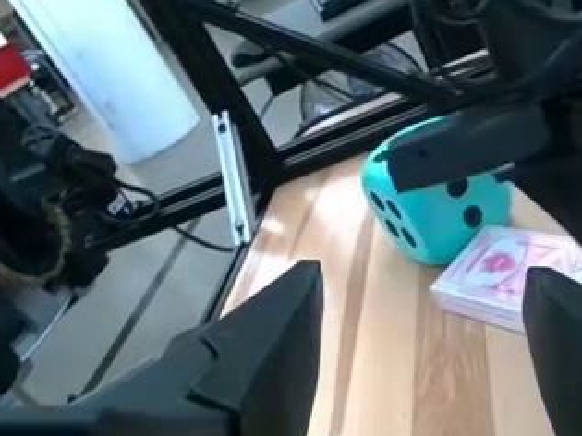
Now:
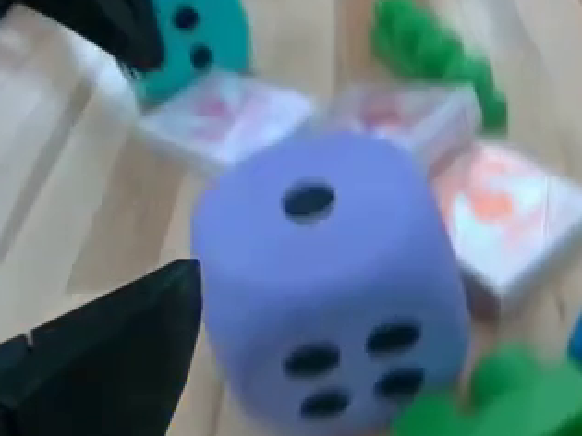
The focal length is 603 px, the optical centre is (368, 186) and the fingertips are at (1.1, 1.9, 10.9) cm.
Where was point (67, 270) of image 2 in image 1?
[406, 435]
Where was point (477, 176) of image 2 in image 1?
out of view
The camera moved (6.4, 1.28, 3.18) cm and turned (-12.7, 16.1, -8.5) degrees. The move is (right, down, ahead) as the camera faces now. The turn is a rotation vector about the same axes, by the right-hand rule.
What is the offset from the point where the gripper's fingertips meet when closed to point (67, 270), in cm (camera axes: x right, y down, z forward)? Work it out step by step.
In image 1: (406, 435)
Lens distortion: small
Corrected for the turn = (406, 435) rotated by (12.7, -16.1, 8.5) degrees = (211, 284)
Parallax in x = 211 - 67 = 144 px
Pixels from centre = 211 - 368 = -157 px
Depth = (focal length × move right - pixels from centre × move ahead) / parallax = (603 × 6.4 - (-157) × 3.18) / 144 = (3859.2 - (-499.26)) / 144 = 4358.46 / 144 = 30.3 cm
Right of the camera ≈ -15.3 cm
Down from the camera ≈ 4.3 cm
From the fingertips = (right, down, depth) - fingertips = (-15.3, 4.3, 30.3) - (1.1, 1.9, 10.9) = (-16.4, 2.4, 19.4) cm
Between the fingers? no
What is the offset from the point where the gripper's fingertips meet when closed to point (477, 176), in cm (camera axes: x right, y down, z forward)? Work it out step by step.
In image 1: out of view, so can't triangulate
Estimated depth ≈ 27.8 cm
Right of the camera = (x - centre x) × depth / focal length = (477 - 368) × 27.8 / 603 = 5.0 cm
Down from the camera = (y - centre y) × depth / focal length = (176 - 186) × 27.8 / 603 = -0.5 cm
From the fingertips = (right, down, depth) - fingertips = (5.0, -0.5, 27.8) - (1.1, 1.9, 10.9) = (3.9, -2.4, 16.9) cm
Between the fingers? no
